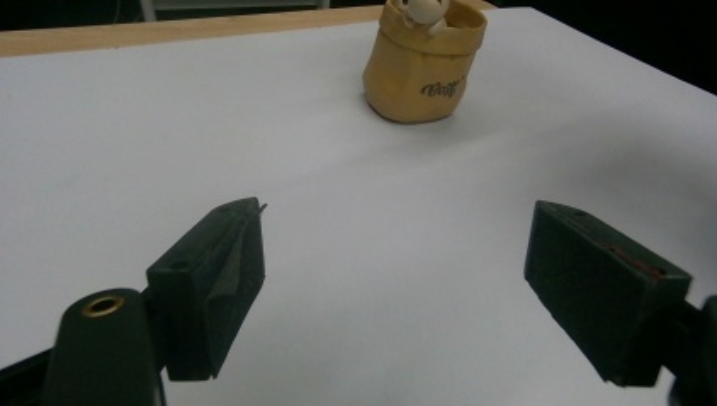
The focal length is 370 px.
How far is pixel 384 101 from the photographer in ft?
0.952

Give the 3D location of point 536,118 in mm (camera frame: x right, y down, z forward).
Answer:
(166, -79, 342)

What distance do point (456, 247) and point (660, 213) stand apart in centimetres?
17.6

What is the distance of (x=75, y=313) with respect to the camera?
0.059 m

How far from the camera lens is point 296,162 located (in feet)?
0.817

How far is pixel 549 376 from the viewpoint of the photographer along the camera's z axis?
171 millimetres

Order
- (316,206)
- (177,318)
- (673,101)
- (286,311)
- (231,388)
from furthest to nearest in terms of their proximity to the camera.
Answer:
1. (673,101)
2. (316,206)
3. (286,311)
4. (231,388)
5. (177,318)

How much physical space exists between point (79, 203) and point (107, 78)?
0.443 feet

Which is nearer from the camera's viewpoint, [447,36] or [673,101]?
[447,36]

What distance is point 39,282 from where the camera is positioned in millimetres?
164

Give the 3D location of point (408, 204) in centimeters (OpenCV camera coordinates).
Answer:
(3.2, 0.1, 23.7)

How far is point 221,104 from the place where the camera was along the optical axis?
283mm

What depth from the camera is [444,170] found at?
0.879 ft

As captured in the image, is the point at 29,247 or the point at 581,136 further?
the point at 581,136

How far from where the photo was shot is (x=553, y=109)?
0.359 meters

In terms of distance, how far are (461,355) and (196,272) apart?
0.474 feet

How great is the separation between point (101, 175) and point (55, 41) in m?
0.235

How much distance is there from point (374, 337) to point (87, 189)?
178 millimetres

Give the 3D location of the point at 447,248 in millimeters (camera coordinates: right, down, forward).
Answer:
(52, 27, 216)

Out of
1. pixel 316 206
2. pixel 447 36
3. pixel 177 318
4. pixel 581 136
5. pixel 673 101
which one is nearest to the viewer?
pixel 177 318

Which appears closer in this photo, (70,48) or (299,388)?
(299,388)

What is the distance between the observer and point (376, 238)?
21.3cm
